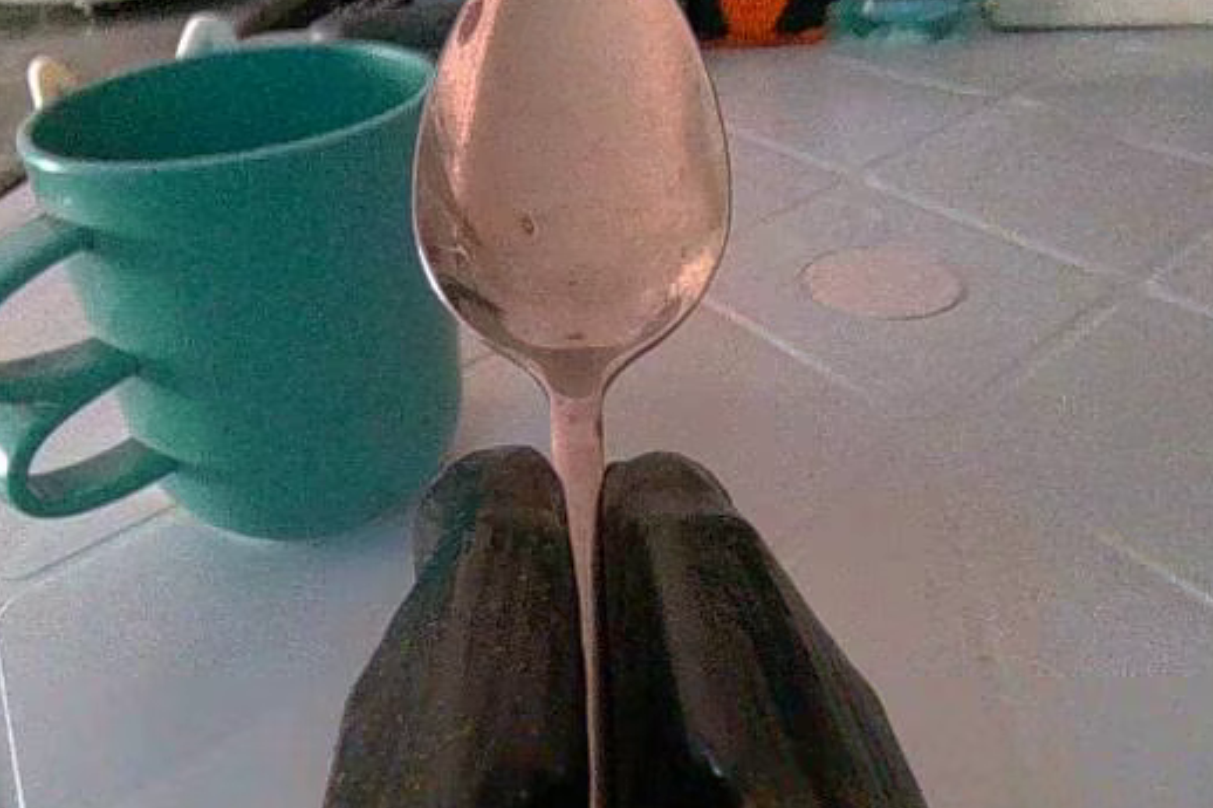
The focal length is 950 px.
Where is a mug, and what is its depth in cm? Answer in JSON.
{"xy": [223, 193], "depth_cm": 15.1}
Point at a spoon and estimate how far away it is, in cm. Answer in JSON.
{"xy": [572, 169], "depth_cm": 12.1}
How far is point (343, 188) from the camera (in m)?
0.16
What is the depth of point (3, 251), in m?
0.16
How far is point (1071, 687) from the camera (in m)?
0.17
